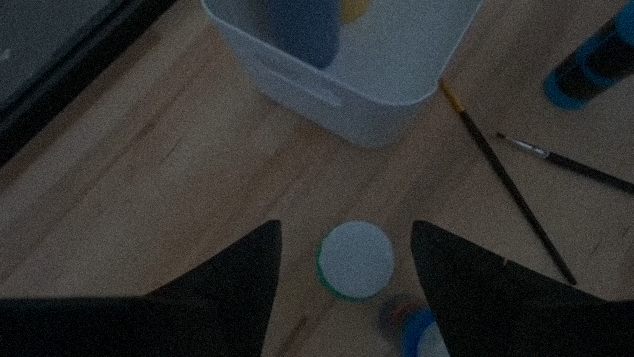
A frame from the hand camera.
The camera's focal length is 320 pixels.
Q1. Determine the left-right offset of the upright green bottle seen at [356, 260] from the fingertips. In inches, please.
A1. 0.1 inches to the right

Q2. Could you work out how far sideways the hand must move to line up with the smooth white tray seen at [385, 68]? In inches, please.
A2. 1.6 inches to the right

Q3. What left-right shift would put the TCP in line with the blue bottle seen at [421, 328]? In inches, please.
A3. 1.2 inches to the right

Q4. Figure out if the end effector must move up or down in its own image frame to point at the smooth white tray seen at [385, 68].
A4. up

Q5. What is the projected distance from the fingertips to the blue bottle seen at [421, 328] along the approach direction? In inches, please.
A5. 0.2 inches

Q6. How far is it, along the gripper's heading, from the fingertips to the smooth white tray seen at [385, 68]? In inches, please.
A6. 6.4 inches

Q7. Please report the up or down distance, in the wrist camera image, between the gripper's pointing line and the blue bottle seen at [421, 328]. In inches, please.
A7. 1.8 inches down

